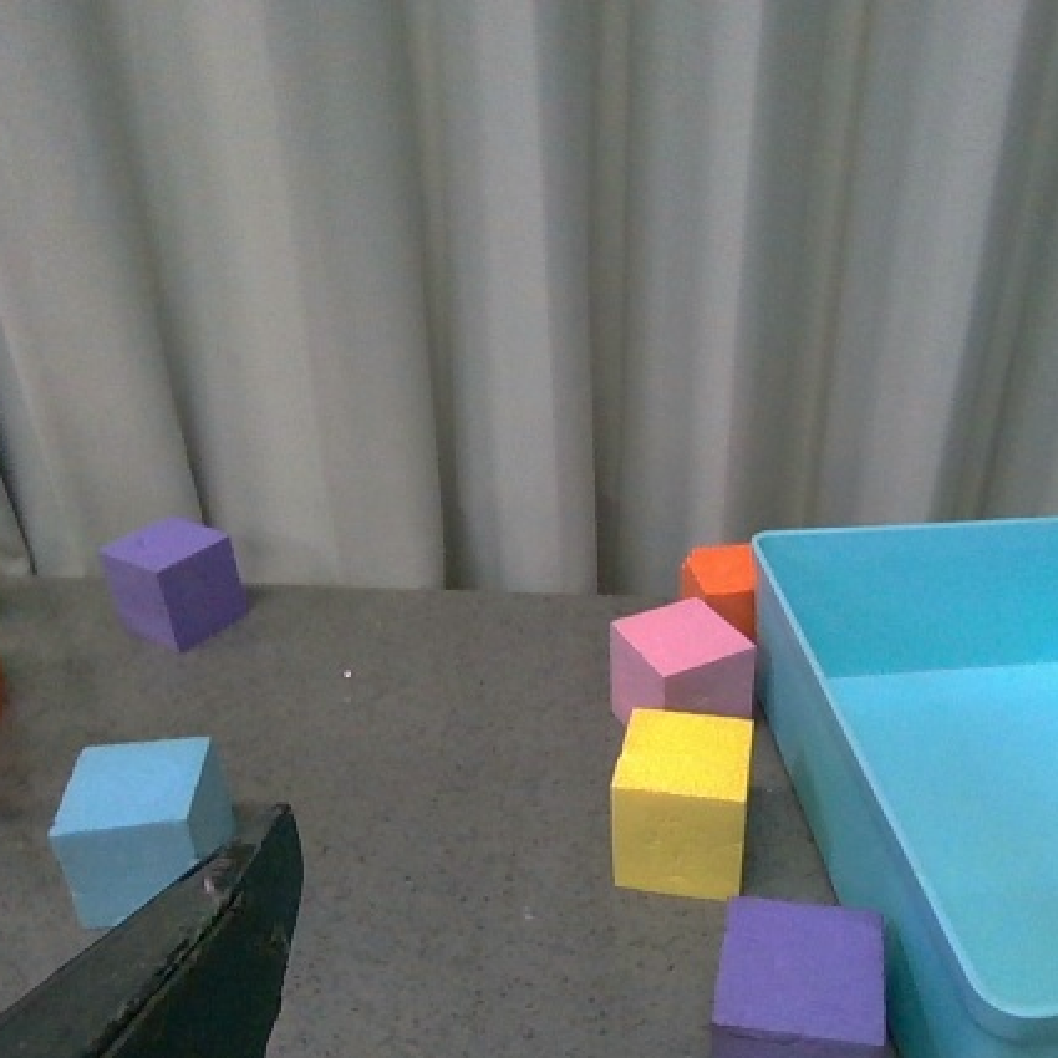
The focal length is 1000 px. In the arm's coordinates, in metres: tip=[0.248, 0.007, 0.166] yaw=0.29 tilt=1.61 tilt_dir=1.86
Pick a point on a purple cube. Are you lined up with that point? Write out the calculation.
Purple cube: pixel (800, 989)
Going straight down, the gripper lands: below the picture
Error right in the picture ≈ 0.053 m
Error up in the picture ≈ 0.164 m
Picture right, in the arm's axes = (cos(yaw), sin(yaw)) = (cos(0.29), sin(0.29)) = (0.958, 0.286)
Picture up, in the arm's axes = (-sin(yaw), cos(yaw)) = (-0.286, 0.958)
Move = error right · picture right + error up · picture up = 0.053 · (0.958, 0.286) + 0.164 · (-0.286, 0.958) = (0.004, 0.172) m
New position = tip + move = (0.248, 0.007) + (0.004, 0.172) = (0.252, 0.179) m
Length of the move = √(0.004² + 0.172²) = 0.172 m
Lined up (within 0.02 m)? 0.172 ≥ 0.02, so no
